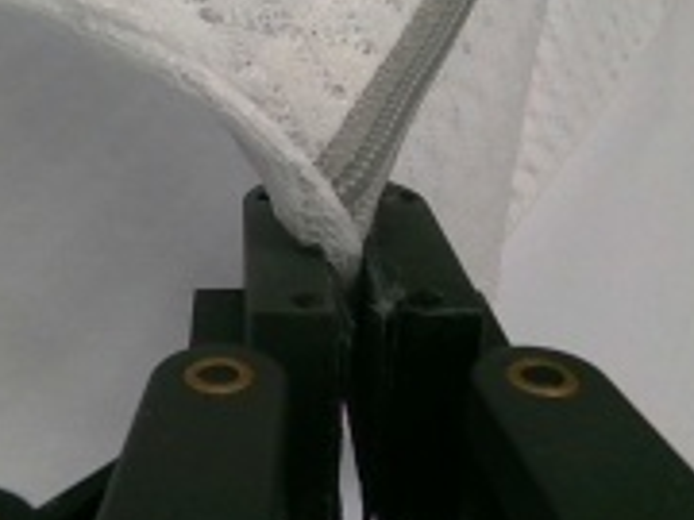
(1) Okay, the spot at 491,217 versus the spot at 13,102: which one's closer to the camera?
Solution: The spot at 13,102.
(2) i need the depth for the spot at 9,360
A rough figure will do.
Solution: 4 inches.
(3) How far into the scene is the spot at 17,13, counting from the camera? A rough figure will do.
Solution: 5 inches.
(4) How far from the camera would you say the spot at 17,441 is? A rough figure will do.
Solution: 4 inches.
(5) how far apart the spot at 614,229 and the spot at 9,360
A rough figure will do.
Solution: 5 inches.
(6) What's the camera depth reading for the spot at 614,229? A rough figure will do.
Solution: 7 inches.
